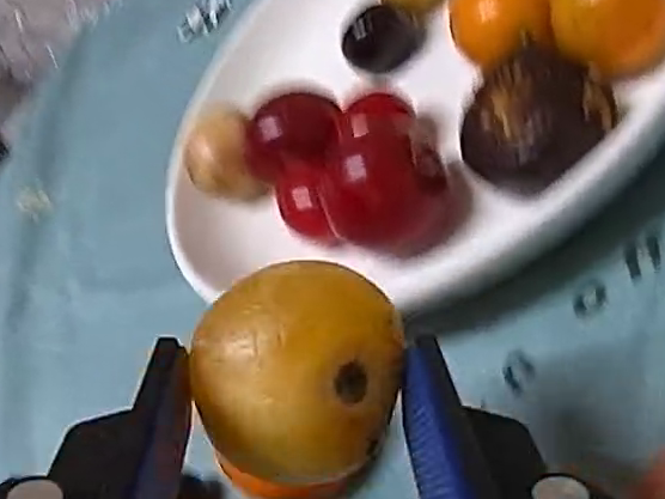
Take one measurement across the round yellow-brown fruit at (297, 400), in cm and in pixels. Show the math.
Real size ≈ 3.7 cm
Edge pixels: (297, 261), (297, 484)
Apparent size = 484 − 261 = 223 px
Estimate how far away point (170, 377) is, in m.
0.108
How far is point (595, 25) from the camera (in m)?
0.189
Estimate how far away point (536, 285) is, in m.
0.188
